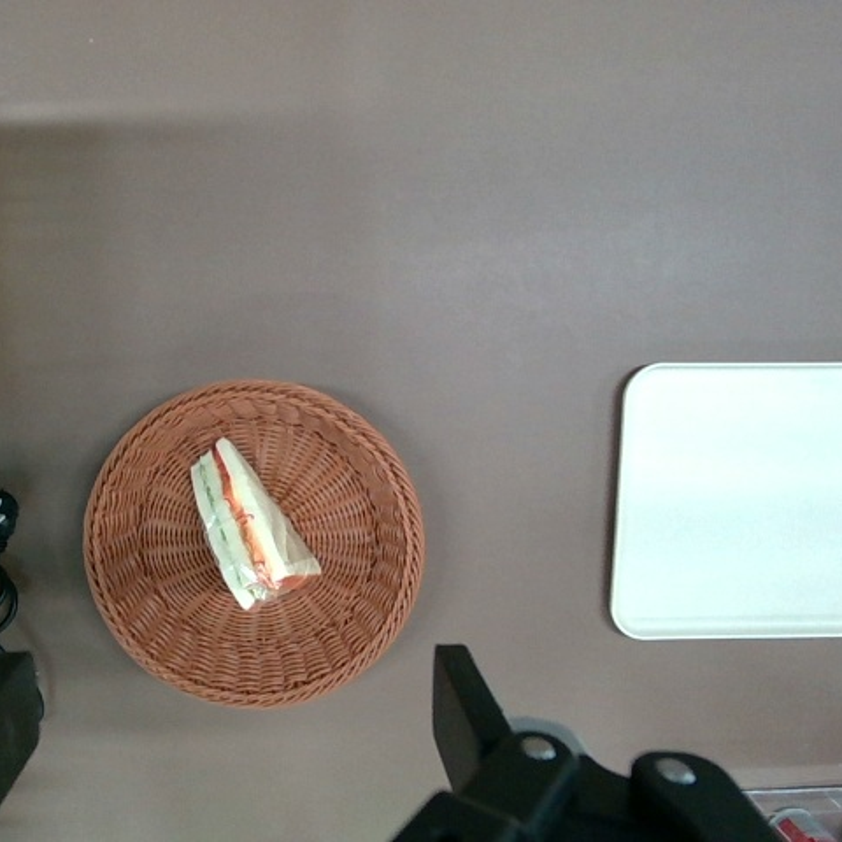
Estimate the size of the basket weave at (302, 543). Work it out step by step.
Physical size ≈ 29.0 cm
Opposite edges: (85, 543), (423, 543)
Apparent size = 423 − 85 = 338 px
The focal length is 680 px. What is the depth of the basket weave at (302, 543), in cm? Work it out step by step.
Distance from the camera = focal length × physical size ÷ apparent size = 680 × 29.0 ÷ 338 = 58.3 cm
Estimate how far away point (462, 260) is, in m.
0.607
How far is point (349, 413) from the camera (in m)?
0.566
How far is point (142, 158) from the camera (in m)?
0.591
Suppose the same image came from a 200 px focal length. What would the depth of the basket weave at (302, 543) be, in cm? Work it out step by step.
Distance from the camera = focal length × physical size ÷ apparent size = 200 × 29.0 ÷ 338 = 17.2 cm
